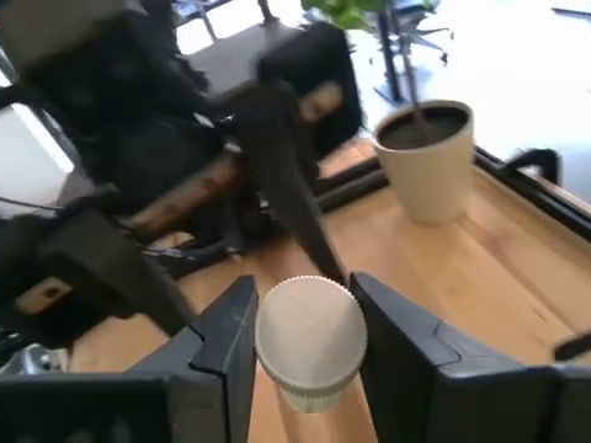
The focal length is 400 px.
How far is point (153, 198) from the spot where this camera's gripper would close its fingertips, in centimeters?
8.2

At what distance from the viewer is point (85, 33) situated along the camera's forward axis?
0.459ft

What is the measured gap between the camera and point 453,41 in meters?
3.34

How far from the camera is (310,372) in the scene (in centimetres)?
8.4

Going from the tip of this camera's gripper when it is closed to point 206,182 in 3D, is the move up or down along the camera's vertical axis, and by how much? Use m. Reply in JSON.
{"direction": "up", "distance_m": 0.034}

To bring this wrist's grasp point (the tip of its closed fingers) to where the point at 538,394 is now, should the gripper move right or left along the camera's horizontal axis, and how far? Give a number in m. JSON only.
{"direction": "right", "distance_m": 0.022}

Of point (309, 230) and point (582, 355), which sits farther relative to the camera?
point (582, 355)

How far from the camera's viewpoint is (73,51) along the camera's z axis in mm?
141

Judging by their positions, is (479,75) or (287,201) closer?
(287,201)

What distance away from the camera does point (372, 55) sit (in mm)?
3429

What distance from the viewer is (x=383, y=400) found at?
0.265 ft

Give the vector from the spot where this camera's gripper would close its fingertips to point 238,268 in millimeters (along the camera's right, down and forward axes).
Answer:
(-100, 61, 557)

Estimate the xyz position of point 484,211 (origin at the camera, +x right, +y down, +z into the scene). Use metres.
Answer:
(0.270, -0.015, 0.590)

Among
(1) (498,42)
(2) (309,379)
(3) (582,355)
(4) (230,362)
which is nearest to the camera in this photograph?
(4) (230,362)

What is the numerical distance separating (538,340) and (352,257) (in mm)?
252

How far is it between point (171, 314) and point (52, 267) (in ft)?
0.17

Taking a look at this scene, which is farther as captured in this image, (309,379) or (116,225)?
(116,225)

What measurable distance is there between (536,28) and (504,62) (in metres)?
0.51

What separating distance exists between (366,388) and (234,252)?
0.62 m

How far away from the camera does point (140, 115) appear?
0.16 meters

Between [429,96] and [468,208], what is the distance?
2410 millimetres

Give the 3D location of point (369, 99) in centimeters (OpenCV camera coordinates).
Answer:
(56.0, -92.9, 306.5)

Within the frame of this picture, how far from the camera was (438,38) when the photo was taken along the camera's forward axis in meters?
3.39

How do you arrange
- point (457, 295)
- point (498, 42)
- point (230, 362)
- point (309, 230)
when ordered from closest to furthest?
point (230, 362)
point (309, 230)
point (457, 295)
point (498, 42)

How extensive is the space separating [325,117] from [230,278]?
19.72 inches

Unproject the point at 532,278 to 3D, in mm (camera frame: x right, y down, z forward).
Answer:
(276, 67, 482)

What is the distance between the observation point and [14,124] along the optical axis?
3.03 meters
